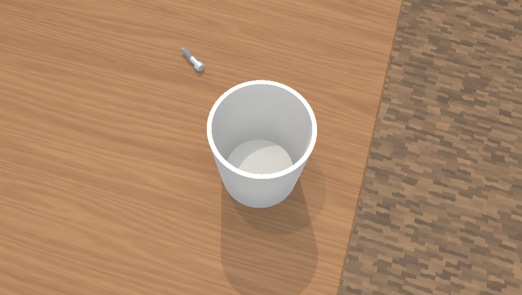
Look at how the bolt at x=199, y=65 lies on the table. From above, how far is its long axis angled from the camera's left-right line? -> approximately 49 deg
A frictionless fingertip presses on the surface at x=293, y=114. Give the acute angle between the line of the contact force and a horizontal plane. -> approximately 3 deg
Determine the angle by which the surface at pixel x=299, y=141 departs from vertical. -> approximately 3 deg
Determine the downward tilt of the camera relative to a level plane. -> approximately 66 deg
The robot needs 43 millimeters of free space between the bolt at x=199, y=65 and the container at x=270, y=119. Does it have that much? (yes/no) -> yes
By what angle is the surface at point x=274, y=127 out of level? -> approximately 87 deg
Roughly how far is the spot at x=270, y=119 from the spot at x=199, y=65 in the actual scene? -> approximately 93 millimeters
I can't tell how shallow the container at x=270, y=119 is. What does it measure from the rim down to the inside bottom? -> approximately 76 millimeters
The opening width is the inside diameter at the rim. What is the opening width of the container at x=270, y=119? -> approximately 62 millimeters
